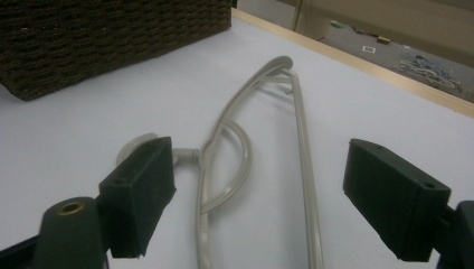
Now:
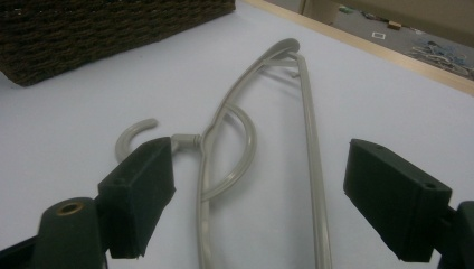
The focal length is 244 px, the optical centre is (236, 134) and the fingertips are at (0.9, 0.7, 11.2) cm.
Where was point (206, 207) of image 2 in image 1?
[205, 219]
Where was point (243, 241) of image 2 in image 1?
[240, 252]
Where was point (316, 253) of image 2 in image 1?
[310, 262]
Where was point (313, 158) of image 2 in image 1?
[306, 171]
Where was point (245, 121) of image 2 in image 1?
[241, 136]
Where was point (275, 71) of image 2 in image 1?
[270, 87]
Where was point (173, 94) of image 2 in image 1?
[172, 109]
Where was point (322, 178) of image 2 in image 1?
[315, 190]
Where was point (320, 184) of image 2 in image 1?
[313, 195]
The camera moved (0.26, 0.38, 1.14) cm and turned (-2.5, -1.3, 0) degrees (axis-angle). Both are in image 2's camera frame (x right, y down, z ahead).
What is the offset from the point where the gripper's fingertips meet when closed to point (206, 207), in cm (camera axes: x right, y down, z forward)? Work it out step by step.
Match in image 1: (205, 219)
Lens distortion: small
Corrected for the turn = (205, 219) rotated by (2.5, 1.3, 0) degrees = (211, 207)
Disparity in x = 211 - 206 = 5 px, too small to triangulate
Depth by eye ≈ 19.2 cm
Right of the camera = (x - centre x) * depth / focal length = (206 - 236) * 19.2 / 244 = -2.4 cm
Down from the camera = (y - centre y) * depth / focal length = (207 - 134) * 19.2 / 244 = 5.7 cm
From the fingertips = (right, down, depth) - fingertips = (-2.4, 5.7, 19.2) - (0.9, 0.7, 11.2) = (-3.3, 5.0, 8.0) cm
Between the fingers? no
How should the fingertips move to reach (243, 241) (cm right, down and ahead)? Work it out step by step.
Match in image 1: (240, 252)
Lens distortion: small
Corrected for the turn = (240, 252) rotated by (2.5, 1.3, 0) degrees = (245, 239)
Disparity in x = 245 - 243 = 2 px, too small to triangulate
Depth by eye ≈ 18.3 cm
Right of the camera = (x - centre x) * depth / focal length = (243 - 236) * 18.3 / 244 = 0.5 cm
Down from the camera = (y - centre y) * depth / focal length = (241 - 134) * 18.3 / 244 = 8.0 cm
From the fingertips = (right, down, depth) - fingertips = (0.5, 8.0, 18.3) - (0.9, 0.7, 11.2) = (-0.4, 7.3, 7.1) cm
Between the fingers? no
